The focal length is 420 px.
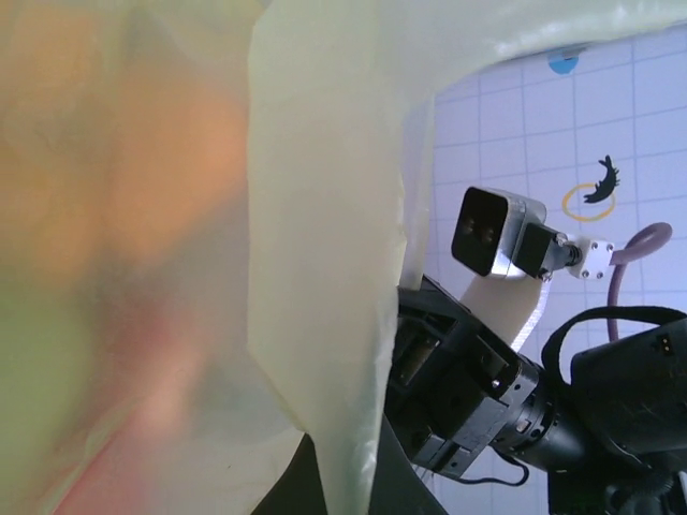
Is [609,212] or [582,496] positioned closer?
[582,496]

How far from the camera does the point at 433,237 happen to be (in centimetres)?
82.5

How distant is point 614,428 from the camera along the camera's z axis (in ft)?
0.674

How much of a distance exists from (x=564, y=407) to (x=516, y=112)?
2.212 feet

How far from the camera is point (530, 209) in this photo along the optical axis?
195mm

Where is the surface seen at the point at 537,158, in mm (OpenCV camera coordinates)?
(351, -182, 752)

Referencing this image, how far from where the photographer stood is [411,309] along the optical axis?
197mm

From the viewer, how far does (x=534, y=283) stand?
0.204 m

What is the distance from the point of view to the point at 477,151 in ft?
2.610

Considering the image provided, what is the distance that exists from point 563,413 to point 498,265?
0.310ft

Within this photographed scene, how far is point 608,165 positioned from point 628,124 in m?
0.072

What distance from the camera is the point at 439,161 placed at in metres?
0.823

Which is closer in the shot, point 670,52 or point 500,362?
point 500,362

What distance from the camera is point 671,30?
66.7cm

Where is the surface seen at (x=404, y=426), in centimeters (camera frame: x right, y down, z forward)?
(2.9, 7.9, 19.8)

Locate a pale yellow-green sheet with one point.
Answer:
(322, 215)

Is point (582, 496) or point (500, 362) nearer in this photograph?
point (500, 362)

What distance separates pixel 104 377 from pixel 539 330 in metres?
0.709
